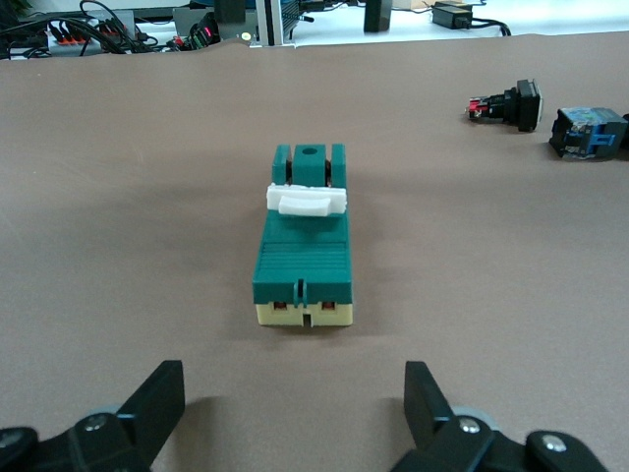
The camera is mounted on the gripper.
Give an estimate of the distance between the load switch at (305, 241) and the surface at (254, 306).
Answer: 42 mm
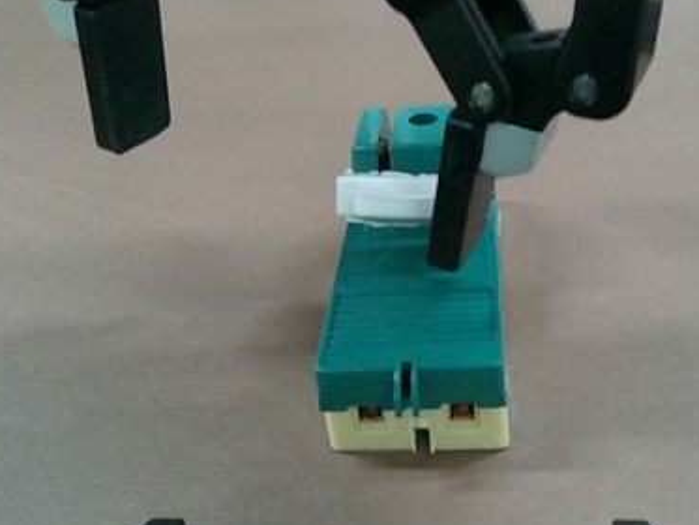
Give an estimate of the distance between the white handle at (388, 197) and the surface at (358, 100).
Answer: 185 mm
